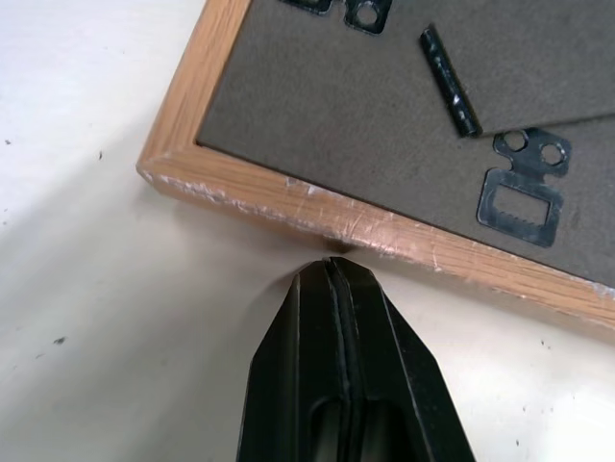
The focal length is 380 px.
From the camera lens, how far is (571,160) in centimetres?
9.8

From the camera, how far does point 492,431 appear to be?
10.2 centimetres

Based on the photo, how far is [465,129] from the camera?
0.093m

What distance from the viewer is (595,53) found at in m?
0.102

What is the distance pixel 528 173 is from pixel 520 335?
4.6 centimetres

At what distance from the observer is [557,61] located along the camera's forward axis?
0.100m

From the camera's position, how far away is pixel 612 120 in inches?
3.97

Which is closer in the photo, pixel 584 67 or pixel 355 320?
pixel 355 320

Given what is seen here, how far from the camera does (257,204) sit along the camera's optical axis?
80mm

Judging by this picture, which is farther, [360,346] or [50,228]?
[50,228]

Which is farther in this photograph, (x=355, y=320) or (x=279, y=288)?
(x=279, y=288)

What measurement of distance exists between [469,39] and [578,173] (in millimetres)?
45

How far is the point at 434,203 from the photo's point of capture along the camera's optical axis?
88 millimetres

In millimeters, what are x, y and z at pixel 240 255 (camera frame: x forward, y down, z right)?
(101, 7, -16)

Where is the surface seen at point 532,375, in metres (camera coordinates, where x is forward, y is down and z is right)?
(0.107, 0.041, 0.066)

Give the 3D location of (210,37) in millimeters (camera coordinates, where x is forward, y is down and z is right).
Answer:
(86, -44, -21)

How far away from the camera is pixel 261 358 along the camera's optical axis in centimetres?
6.5

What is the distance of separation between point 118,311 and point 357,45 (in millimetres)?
90

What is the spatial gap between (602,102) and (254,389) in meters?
0.113
